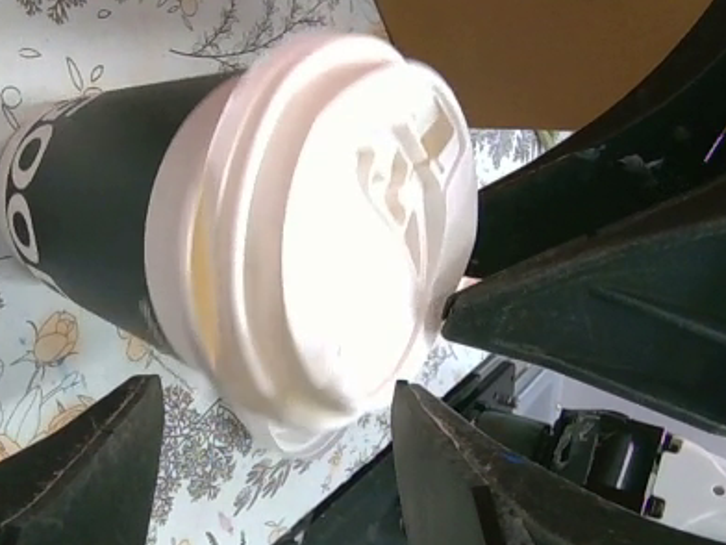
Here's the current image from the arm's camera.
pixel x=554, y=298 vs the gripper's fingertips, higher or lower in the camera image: Higher.
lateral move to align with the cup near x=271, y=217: 0.1 cm to the left.
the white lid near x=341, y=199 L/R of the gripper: Right.
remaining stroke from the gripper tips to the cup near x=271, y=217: 1.7 cm.
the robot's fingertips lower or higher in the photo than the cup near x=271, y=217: Lower.
